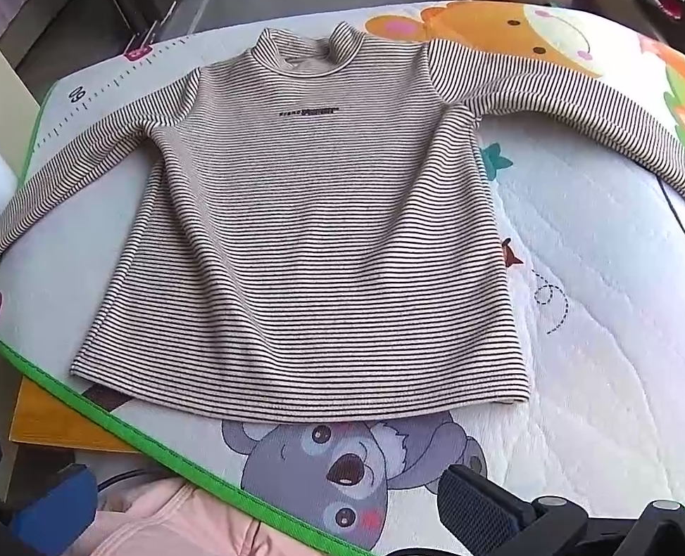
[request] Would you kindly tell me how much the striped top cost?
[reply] Can't tell from the photo
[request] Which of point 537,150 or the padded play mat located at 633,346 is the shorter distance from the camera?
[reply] Between point 537,150 and the padded play mat located at 633,346, the lens is nearest to the padded play mat located at 633,346.
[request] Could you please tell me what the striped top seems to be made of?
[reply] Knitted fabric
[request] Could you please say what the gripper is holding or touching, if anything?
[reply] The gripper doesn't appear to be holding anything.
